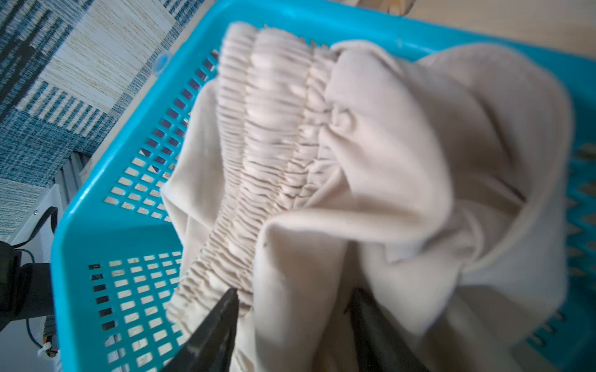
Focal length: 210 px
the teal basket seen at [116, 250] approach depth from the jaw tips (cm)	8.7
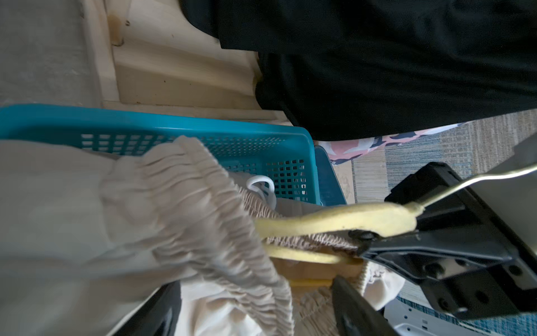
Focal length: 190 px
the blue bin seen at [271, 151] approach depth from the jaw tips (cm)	23.4
